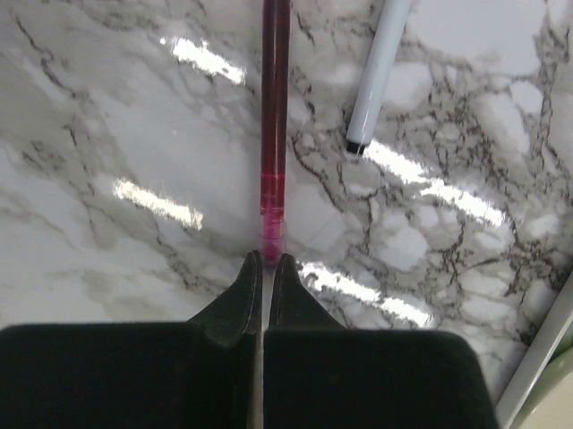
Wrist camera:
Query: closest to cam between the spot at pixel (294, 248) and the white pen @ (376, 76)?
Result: The white pen @ (376, 76) is the nearer one.
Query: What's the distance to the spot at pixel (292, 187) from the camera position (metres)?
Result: About 0.148 metres.
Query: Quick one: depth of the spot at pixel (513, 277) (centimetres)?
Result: It's about 17.1 centimetres away.
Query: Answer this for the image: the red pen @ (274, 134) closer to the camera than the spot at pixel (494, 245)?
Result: Yes.
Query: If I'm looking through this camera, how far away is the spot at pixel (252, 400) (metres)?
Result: Depth: 0.071 metres.
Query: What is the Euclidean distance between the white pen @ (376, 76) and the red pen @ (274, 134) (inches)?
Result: Somewhere around 1.8 inches.
